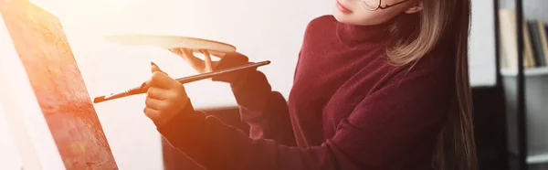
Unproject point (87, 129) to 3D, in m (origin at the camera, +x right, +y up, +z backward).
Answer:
(-0.40, -0.10, -1.06)

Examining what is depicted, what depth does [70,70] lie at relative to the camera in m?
1.09

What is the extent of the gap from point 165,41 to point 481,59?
806 millimetres

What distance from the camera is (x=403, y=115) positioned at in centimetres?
113

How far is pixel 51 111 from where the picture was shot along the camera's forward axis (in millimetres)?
954

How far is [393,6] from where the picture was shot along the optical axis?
1.14 m

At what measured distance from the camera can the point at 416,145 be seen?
1.17 metres

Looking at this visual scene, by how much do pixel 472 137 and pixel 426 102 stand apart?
0.67 ft

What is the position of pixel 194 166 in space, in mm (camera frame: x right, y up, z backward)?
(-191, -195, -1165)

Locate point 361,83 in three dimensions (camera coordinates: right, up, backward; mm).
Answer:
(205, 3, -1144)

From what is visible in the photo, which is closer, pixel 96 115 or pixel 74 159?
pixel 74 159

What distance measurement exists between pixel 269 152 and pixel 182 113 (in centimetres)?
22

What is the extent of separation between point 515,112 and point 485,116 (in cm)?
14

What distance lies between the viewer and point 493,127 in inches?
50.8

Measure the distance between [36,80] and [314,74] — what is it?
24.0 inches

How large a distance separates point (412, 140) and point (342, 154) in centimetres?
17

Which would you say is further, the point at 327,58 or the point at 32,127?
the point at 327,58

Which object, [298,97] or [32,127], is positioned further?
[298,97]

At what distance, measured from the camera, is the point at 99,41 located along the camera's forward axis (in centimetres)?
114

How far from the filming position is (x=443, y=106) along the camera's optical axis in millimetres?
1179

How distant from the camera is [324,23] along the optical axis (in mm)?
1196
